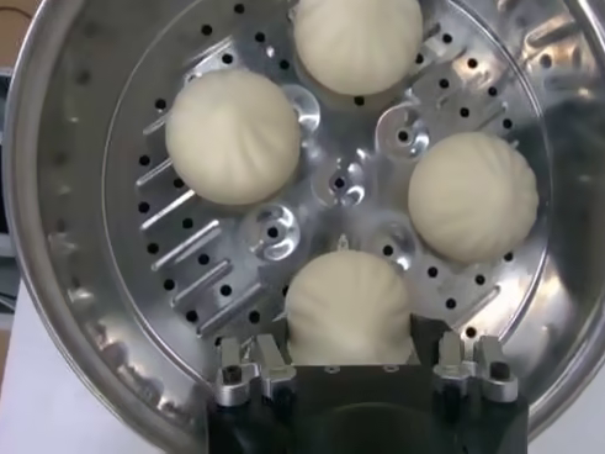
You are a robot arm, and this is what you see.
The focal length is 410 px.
> How distant is pixel column 57, row 163 from pixel column 99, row 265 in millimetres?
56
> Pixel column 392, row 101 is further than pixel column 557, row 359 by how much in millimetres?
63
> Distance of pixel column 37, row 137 from the lens in millimetres?
189
> Estimate the camera's range to pixel column 99, row 265. Measure in millimetres.
224
> What's the length of the vector from pixel column 557, row 359 to pixel column 37, row 137 in millimetres?
264
> does pixel column 57, row 163 sit further than 100 millimeters away from the lens
Answer yes or no.
Yes
